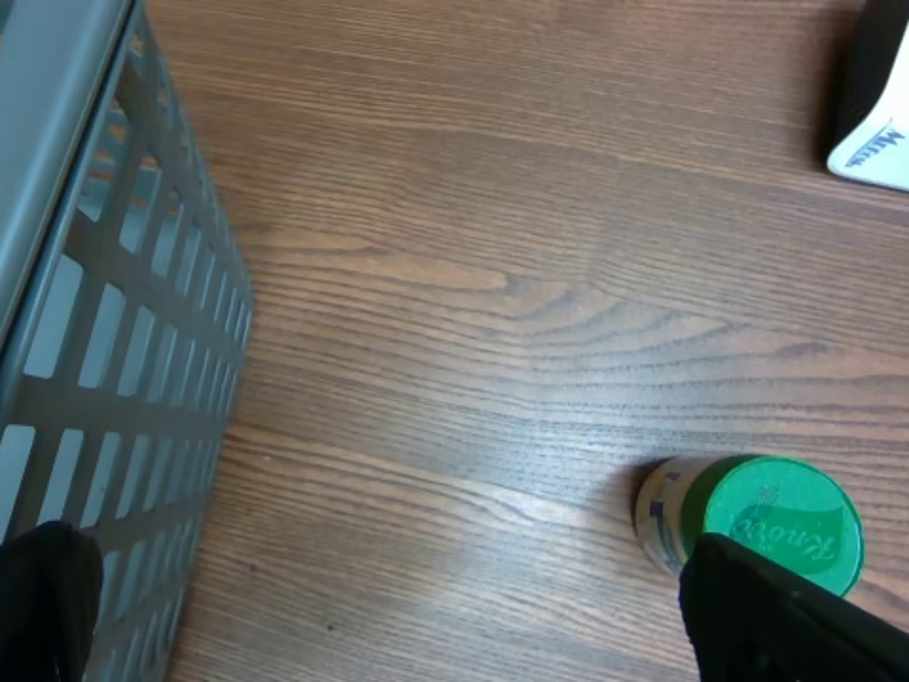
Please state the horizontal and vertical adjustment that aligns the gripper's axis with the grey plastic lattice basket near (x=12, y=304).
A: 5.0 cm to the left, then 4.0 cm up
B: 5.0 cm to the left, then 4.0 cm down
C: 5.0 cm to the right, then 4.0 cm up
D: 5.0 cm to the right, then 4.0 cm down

A: 5.0 cm to the left, then 4.0 cm up

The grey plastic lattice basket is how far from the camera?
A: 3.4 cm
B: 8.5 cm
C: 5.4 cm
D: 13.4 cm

B: 8.5 cm

